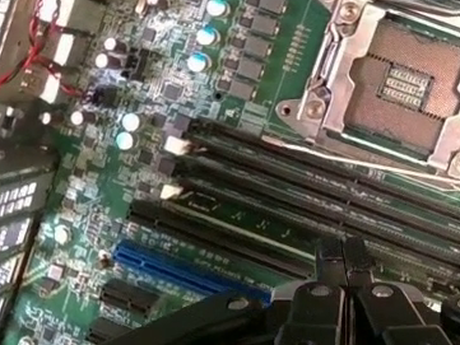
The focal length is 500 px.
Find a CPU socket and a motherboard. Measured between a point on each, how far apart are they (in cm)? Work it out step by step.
CPU socket: at (410, 74), depth ≈ 22.4 cm
Motherboard: at (328, 45), depth ≈ 22.5 cm
Difference in the image plane ≈ 3.9 cm
Depth difference = 22.5 - 22.4 = 0.1 cm
Total distance = √(difference in the image plane² + depth difference²) = √(3.9² + 0.1²) = 3.9 cm
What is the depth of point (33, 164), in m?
0.223
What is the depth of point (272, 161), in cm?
23.0
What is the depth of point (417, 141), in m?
0.224
